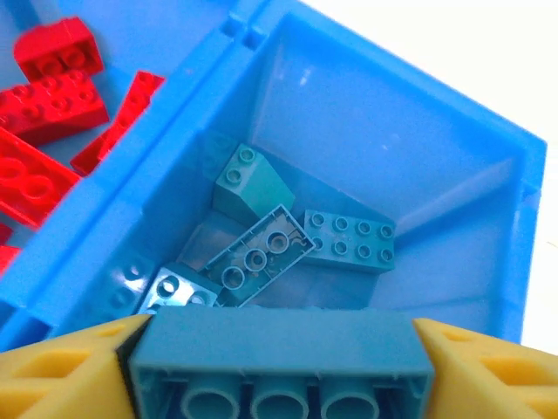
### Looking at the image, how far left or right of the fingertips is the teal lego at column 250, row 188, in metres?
Left 0.018 metres

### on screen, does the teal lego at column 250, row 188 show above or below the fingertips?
Above

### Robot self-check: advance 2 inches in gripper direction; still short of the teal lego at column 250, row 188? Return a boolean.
True

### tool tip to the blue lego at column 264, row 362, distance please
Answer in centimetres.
2.6 centimetres

